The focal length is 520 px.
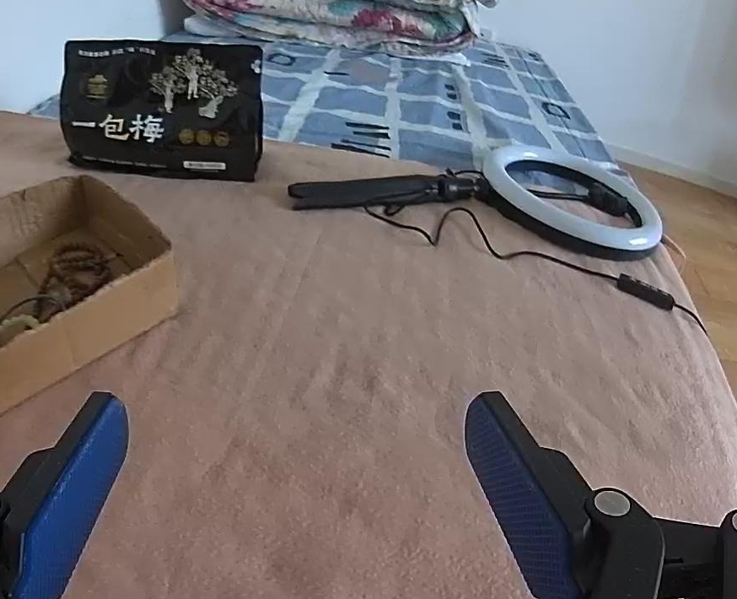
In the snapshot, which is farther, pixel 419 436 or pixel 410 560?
pixel 419 436

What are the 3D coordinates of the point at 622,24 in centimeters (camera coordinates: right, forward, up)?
(86.1, 137.2, 85.4)

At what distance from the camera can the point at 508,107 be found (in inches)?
37.08

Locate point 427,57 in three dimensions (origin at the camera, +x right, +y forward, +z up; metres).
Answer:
(0.149, 1.109, 0.553)

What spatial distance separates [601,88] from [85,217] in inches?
64.76

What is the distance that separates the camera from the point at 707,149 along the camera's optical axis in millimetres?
1581

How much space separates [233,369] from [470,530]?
195mm

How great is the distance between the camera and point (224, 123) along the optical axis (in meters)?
0.516

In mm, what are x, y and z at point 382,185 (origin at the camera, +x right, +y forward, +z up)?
(16, 550, 122)

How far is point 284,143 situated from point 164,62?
19.6cm

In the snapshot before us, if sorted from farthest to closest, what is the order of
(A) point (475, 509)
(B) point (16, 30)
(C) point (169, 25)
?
1. (C) point (169, 25)
2. (B) point (16, 30)
3. (A) point (475, 509)

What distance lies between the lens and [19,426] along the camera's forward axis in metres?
0.282

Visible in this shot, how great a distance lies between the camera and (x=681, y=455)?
0.346 meters

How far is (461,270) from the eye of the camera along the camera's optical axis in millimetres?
487

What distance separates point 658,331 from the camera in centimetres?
45.7

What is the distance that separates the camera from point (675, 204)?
58.54 inches

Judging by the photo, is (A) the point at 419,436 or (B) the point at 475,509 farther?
(A) the point at 419,436

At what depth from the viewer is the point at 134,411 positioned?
31.3cm

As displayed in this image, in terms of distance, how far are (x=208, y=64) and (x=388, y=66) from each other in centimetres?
64.1

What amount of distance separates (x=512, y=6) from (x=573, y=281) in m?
1.287

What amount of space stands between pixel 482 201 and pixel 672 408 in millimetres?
322

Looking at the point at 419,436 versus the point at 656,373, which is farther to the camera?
the point at 656,373

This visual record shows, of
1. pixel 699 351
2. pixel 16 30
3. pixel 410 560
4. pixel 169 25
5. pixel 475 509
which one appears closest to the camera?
pixel 410 560
